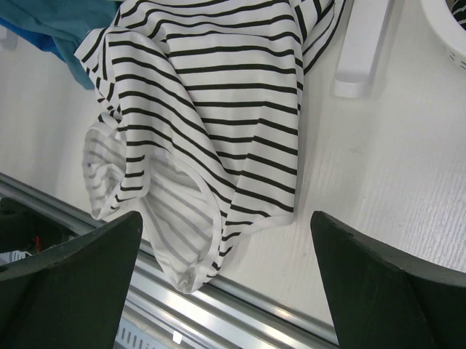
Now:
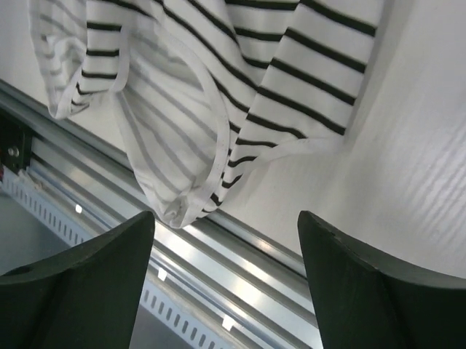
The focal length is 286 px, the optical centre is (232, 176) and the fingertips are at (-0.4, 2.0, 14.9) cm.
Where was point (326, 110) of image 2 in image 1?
[279, 198]
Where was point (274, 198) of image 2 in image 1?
[257, 261]
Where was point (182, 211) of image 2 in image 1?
[191, 280]
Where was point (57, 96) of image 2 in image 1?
[97, 203]
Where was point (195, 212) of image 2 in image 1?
[201, 278]
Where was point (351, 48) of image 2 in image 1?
[286, 162]
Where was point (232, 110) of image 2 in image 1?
[221, 203]
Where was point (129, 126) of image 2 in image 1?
[151, 220]
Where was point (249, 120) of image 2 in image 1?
[232, 208]
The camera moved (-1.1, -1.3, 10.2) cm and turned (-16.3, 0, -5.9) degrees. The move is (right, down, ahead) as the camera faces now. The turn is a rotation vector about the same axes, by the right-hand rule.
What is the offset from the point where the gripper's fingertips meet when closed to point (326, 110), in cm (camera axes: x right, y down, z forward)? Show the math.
Match in image 1: (279, 198)
Lens distortion: small
Corrected for the turn = (279, 198) rotated by (16.3, 0, 5.9) degrees = (281, 121)
Disparity in x = 281 - 326 = -45 px
Pixels from centre = 281 - 232 = 49 px
Depth = (focal length * move right - pixels from centre * move ahead) / disparity = (286 * (-1.1) - 49 * 10.2) / (-45) = (-314.6 - 499.8) / (-45) = -814.4 / (-45) = 18.1 cm
Right of the camera = (x - centre x) * depth / focal length = (326 - 232) * 18.1 / 286 = 5.9 cm
Down from the camera = (y - centre y) * depth / focal length = (110 - 176) * 18.1 / 286 = -4.2 cm
From the fingertips = (right, down, depth) - fingertips = (5.9, -4.2, 18.1) - (-0.4, 2.0, 14.9) = (6.3, -6.2, 3.2) cm
Between the fingers? no
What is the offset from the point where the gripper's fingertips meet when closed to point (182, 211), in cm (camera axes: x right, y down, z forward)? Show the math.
Match in image 1: (191, 280)
Lens distortion: small
Corrected for the turn = (191, 280) rotated by (16.3, 0, 5.9) degrees = (187, 190)
Disparity in y = 190 - 211 = -21 px
Pixels from centre = 190 - 176 = 14 px
Depth = (focal length * move down - pixels from centre * move ahead) / disparity = (286 * (-1.3) - 14 * 10.2) / (-21) = (-371.8 - 142.8) / (-21) = -514.6 / (-21) = 24.5 cm
Right of the camera = (x - centre x) * depth / focal length = (182 - 232) * 24.5 / 286 = -4.3 cm
Down from the camera = (y - centre y) * depth / focal length = (211 - 176) * 24.5 / 286 = 3.0 cm
From the fingertips = (right, down, depth) - fingertips = (-4.3, 3.0, 24.5) - (-0.4, 2.0, 14.9) = (-3.9, 1.0, 9.6) cm
Between the fingers? no
